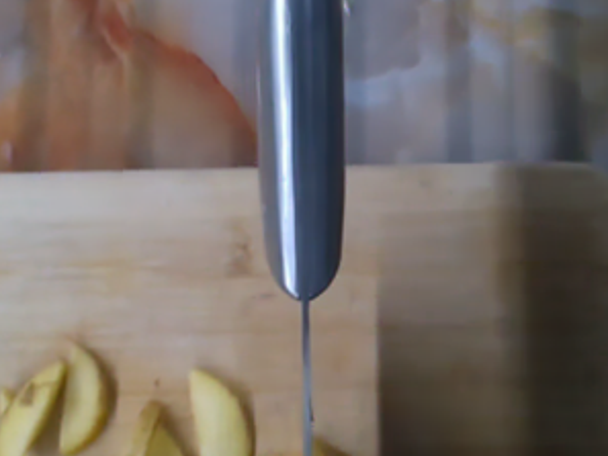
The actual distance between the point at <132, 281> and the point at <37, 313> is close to 3.4 centimeters.
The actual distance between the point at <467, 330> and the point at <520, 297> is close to 2.2 centimeters.
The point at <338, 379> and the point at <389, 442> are 2.7 centimeters apart.
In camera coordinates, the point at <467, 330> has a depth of 31.5 centimeters.
